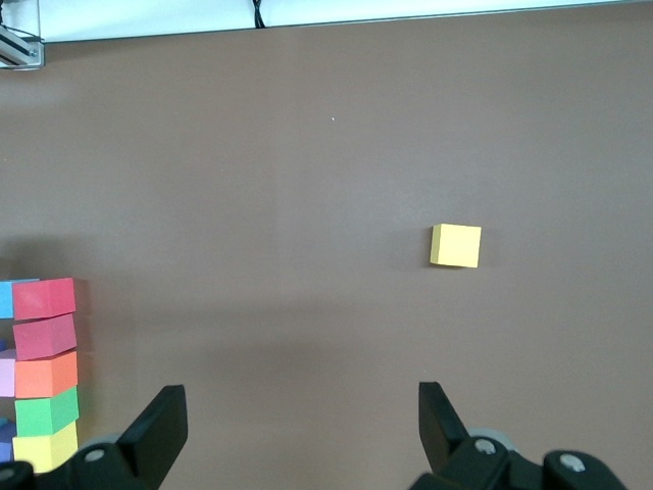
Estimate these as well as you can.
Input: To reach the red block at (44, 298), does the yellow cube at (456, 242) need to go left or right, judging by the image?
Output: left
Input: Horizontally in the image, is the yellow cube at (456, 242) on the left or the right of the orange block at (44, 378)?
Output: right
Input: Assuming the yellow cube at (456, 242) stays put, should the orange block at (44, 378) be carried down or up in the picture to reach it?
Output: up
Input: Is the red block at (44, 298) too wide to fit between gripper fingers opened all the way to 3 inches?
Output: No.
